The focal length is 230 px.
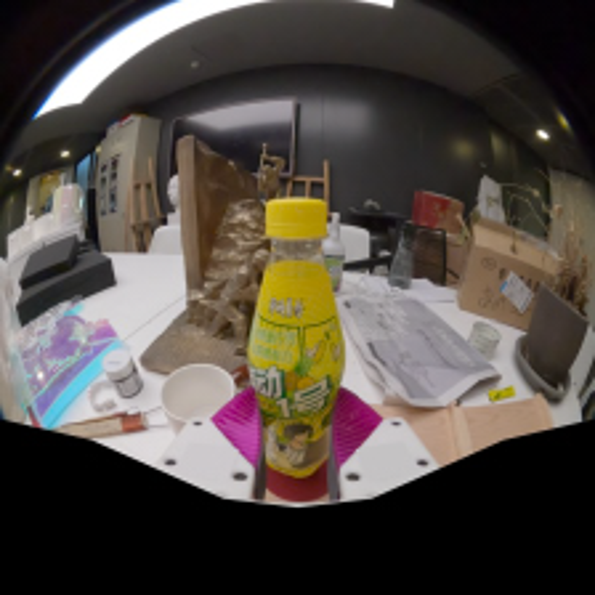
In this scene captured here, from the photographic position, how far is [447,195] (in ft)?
6.076

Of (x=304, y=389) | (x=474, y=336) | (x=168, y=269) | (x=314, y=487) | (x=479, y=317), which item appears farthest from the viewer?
(x=168, y=269)

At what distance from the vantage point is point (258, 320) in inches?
4.30

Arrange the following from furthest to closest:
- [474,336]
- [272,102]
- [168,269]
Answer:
[272,102]
[168,269]
[474,336]

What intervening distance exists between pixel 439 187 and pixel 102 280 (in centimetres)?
269.0

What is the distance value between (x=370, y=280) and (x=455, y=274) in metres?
1.244

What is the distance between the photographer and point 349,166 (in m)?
1.951

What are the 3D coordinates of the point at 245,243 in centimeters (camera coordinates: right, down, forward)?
(-10.2, -10.5, 44.1)

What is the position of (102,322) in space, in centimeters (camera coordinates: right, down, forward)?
(-45.0, 6.0, 38.4)

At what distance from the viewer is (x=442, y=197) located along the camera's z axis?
152.9 centimetres

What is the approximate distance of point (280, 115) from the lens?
5.747 feet

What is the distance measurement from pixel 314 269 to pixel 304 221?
2.1 cm

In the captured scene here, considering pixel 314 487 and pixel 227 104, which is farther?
pixel 227 104

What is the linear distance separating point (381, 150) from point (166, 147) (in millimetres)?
2505

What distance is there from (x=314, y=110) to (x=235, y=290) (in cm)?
236.6

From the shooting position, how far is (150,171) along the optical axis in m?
2.044

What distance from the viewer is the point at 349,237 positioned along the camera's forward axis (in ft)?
5.055

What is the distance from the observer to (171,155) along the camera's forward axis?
6.661 feet

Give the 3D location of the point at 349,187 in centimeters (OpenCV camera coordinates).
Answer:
(49.4, -105.4, 202.8)

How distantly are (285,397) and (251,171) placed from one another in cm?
234.7

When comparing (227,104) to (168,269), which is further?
(227,104)

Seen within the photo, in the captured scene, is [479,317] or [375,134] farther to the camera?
[375,134]

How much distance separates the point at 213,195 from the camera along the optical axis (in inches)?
16.33
